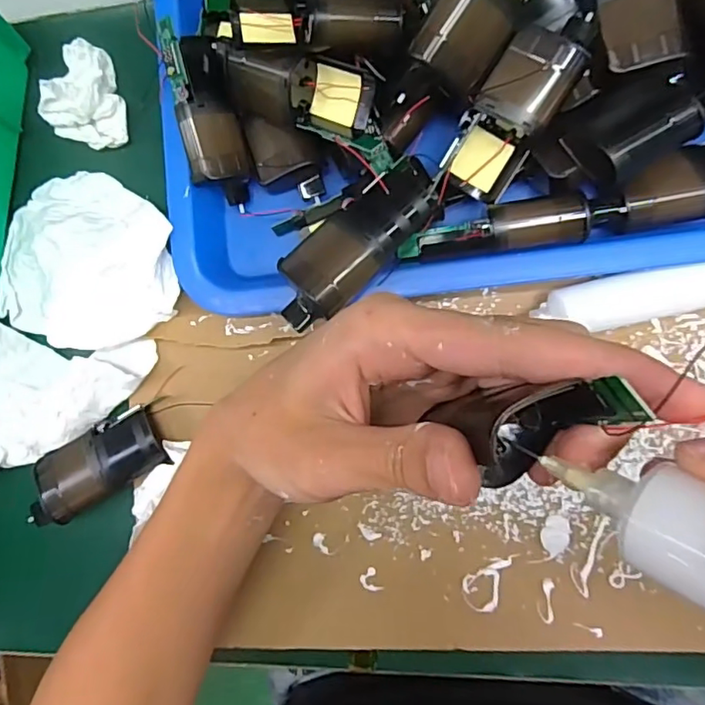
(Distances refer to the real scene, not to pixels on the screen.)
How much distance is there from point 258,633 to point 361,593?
0.06 metres

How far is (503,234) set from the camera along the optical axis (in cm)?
26.6

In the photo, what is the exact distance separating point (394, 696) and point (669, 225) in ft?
1.11

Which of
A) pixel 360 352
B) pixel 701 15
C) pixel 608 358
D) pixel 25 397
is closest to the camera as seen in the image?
pixel 608 358

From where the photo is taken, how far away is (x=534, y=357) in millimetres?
152

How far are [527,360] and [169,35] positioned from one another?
243 millimetres

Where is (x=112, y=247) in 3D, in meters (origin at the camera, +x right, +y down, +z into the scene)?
(-0.133, -0.058, 0.290)

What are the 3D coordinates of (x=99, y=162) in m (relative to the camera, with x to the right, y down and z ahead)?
(-0.156, -0.117, 0.317)

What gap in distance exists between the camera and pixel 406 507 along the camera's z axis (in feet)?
1.01

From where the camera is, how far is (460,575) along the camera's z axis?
30.5 cm

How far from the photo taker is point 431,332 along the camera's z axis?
16.5 centimetres

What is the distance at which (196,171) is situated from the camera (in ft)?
0.92

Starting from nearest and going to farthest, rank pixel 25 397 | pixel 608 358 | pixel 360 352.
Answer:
1. pixel 608 358
2. pixel 360 352
3. pixel 25 397

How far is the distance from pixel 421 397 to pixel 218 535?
10.7cm

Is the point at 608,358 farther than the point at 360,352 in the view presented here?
No

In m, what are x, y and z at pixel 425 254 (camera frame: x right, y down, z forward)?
(0.035, -0.049, 0.277)

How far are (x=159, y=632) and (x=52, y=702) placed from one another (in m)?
0.07

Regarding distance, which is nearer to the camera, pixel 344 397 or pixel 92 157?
pixel 344 397

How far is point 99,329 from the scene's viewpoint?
0.966 feet

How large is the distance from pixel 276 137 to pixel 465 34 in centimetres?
10.9

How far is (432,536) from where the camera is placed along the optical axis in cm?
30.7

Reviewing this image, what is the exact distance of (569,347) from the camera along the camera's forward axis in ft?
0.48

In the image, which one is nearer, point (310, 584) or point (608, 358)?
point (608, 358)
